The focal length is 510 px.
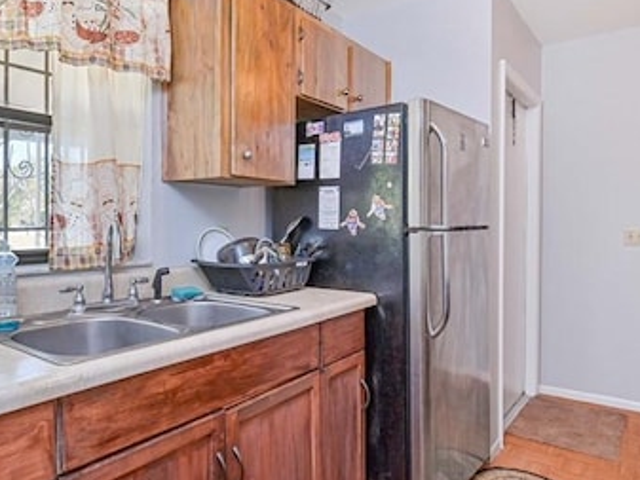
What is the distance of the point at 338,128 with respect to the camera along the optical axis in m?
2.18

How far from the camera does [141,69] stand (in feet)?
5.91

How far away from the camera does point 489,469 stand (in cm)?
265

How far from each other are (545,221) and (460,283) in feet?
5.97

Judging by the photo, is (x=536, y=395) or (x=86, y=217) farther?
(x=536, y=395)

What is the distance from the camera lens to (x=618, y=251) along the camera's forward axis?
360 centimetres

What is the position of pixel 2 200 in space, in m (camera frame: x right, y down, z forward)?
(-1.04, -0.13, 1.56)

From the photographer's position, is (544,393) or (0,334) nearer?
(0,334)

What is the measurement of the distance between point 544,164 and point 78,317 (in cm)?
330

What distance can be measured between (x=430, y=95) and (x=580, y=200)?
1492 millimetres

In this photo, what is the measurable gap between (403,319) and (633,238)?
7.47 ft

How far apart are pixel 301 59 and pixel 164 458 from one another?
169 centimetres

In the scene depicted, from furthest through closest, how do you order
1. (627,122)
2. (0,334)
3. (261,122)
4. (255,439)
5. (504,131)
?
(627,122)
(504,131)
(261,122)
(255,439)
(0,334)

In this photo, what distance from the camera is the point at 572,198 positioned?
3716mm

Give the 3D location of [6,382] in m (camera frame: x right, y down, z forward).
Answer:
(-0.57, 0.26, 0.88)

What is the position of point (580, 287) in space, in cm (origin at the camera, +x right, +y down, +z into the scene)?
(171, 31, 371)

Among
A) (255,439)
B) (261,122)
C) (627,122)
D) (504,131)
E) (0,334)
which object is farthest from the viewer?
(627,122)

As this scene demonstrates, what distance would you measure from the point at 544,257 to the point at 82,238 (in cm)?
318

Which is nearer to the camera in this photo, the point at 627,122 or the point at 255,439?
the point at 255,439

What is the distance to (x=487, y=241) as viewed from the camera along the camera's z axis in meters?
2.60

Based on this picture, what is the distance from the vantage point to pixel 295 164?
2.28 metres

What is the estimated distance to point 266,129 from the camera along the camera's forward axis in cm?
203

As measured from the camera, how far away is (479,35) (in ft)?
8.92
